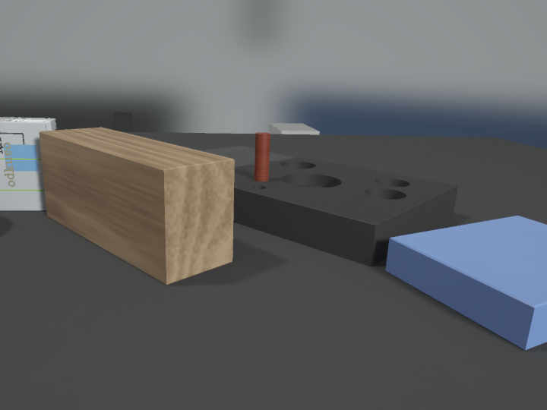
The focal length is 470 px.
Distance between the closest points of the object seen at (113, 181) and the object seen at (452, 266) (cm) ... 9.7 cm
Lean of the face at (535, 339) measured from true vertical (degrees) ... 0 deg
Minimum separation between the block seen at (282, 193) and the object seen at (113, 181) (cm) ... 5.1 cm
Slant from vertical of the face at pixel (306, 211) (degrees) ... 1 deg
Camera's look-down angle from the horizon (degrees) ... 16 deg
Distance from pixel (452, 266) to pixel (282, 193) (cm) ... 14.4 cm
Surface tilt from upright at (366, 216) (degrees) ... 90 deg
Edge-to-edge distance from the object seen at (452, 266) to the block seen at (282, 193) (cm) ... 1.0 cm
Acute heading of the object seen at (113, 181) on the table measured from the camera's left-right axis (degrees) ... 43 deg
